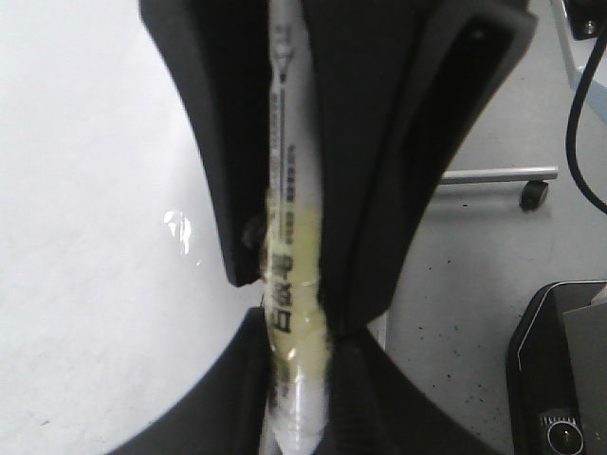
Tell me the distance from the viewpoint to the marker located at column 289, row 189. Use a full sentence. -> From the lens, the marker located at column 289, row 189 is about 0.084 m away.
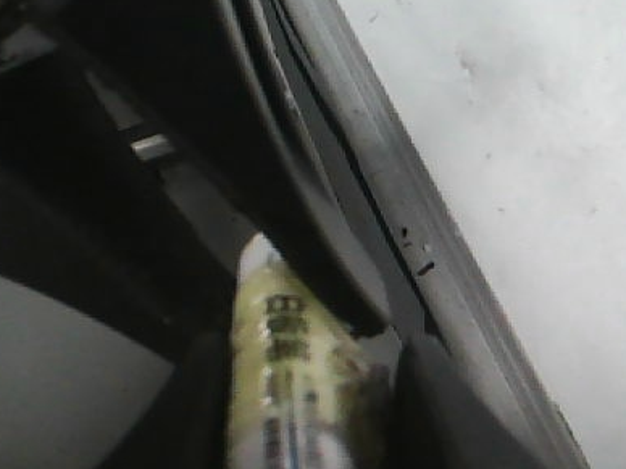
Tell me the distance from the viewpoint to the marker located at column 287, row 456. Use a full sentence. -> From the lens, the marker located at column 287, row 456 is about 0.086 m away.
